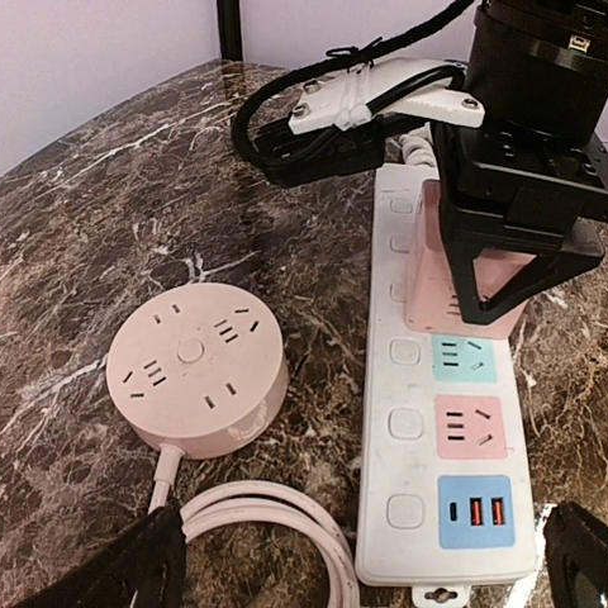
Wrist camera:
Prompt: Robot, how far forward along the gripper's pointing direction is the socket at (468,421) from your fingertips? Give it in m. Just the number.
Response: 0.10

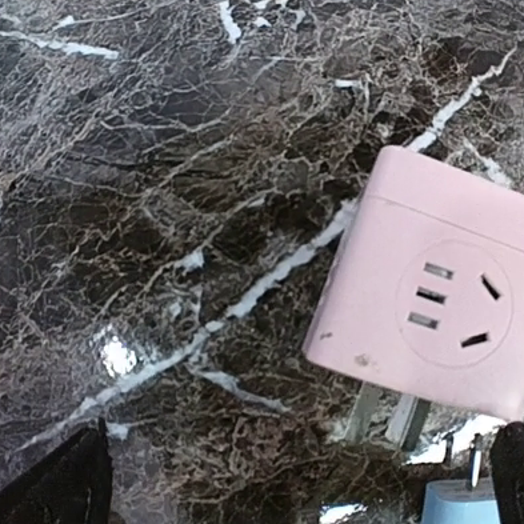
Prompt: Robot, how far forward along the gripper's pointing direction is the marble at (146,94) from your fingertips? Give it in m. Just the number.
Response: 0.13

